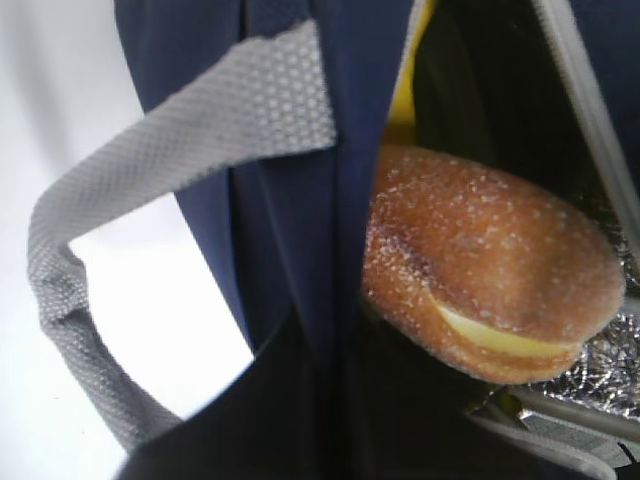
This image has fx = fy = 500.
Give the depth of pixel 22,273 relative to the camera. A rough figure will do. Answer: 0.28 m.
How far does the camera sit from pixel 117,332? A rough figure will do. Answer: 0.30 m.
please estimate depth for pixel 15,412
A rough figure will do. Answer: 0.29 m.
How far is pixel 1,142 from where the picture was taken? A rough figure will do. Answer: 0.26 m.
Depth reading at pixel 32,96? A rough figure will do. Answer: 0.26 m.
What distance is pixel 10,345 from the camera at? A rough figure will do. Answer: 0.28 m.
What depth would a depth sensor at the camera report for pixel 40,173? A rough figure will do. Answer: 0.27 m.
